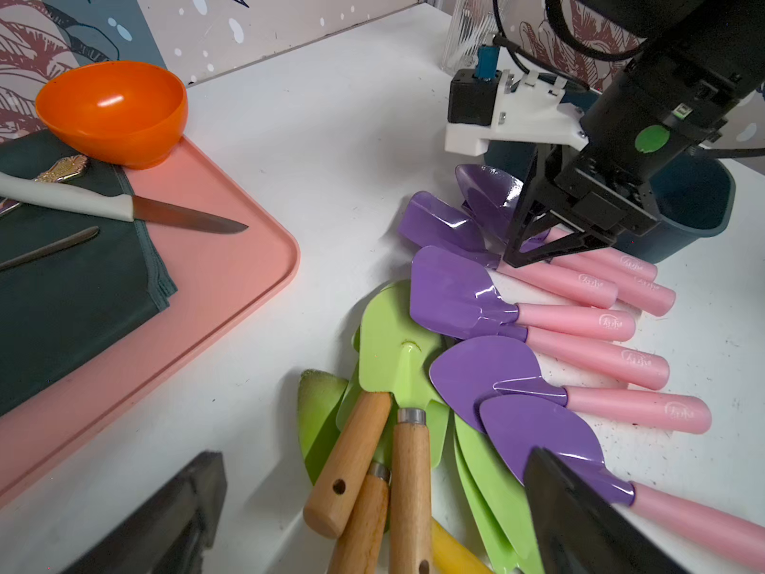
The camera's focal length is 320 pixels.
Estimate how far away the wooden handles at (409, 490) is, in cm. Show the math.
Physical span ≈ 2.3 cm
Edge pixels: (390, 490), (431, 490)
Span in pixels = 431 - 390 = 41 px
Depth = focal length * physical span / span in pixels = 320 * 2.3 / 41 = 18.0 cm
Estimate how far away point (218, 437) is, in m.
0.209
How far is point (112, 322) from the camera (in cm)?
22.7
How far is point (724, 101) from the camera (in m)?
0.150
